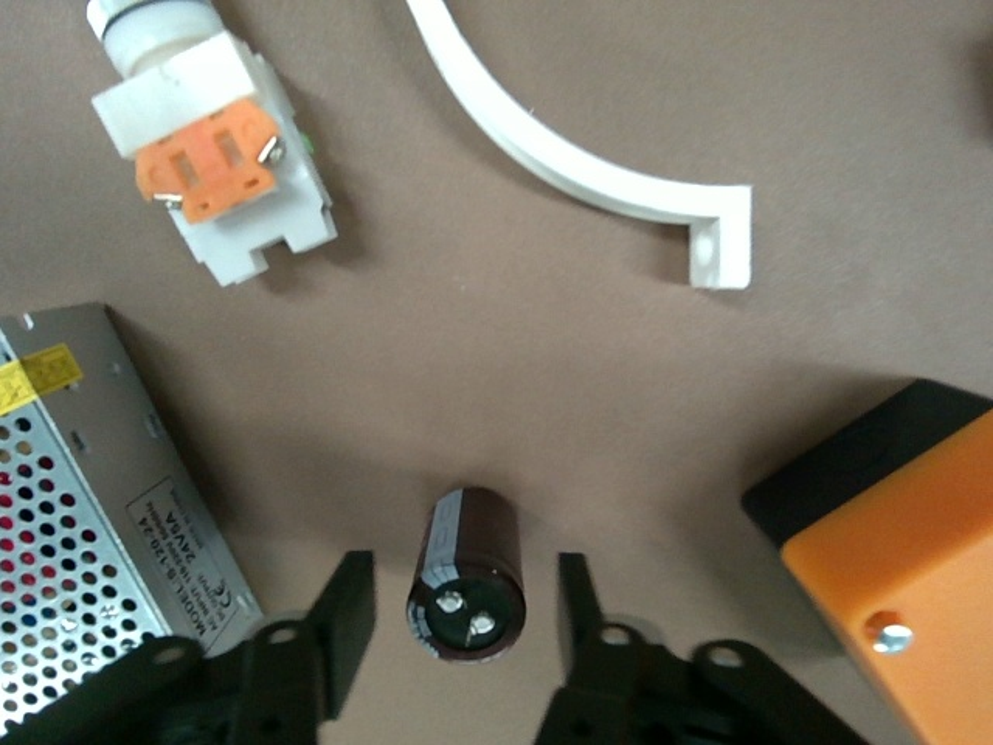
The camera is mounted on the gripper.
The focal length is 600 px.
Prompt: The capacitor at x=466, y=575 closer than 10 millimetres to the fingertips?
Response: nope

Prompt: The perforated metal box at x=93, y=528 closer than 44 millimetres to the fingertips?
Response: nope

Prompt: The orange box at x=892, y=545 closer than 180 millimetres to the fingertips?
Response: yep

